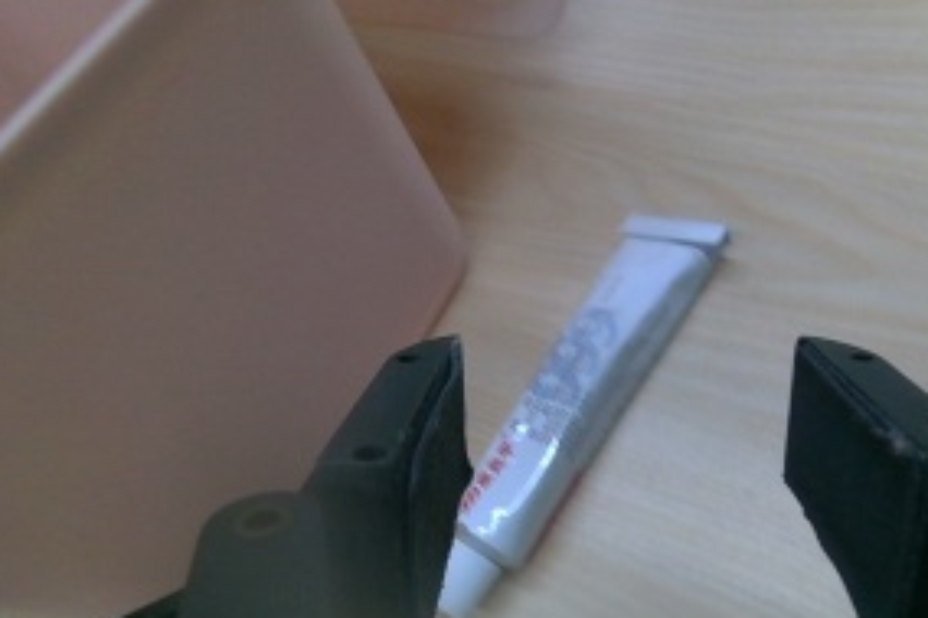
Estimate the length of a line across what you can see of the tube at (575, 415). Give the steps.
True span ≈ 2.4 cm
Opposite edges: (531, 388), (606, 434)
Apparent span = √((606 − 531)² + (434 − 388)²) = 88 px
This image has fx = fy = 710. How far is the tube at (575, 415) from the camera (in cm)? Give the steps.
Depth = focal length × true span / apparent span = 710 × 2.4 / 88 = 19.4 cm
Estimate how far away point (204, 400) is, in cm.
16.5
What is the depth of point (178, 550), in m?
0.168
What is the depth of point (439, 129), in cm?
28.5
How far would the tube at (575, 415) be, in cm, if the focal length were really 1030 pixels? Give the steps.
Depth = focal length × true span / apparent span = 1030 × 2.4 / 88 = 28.1 cm
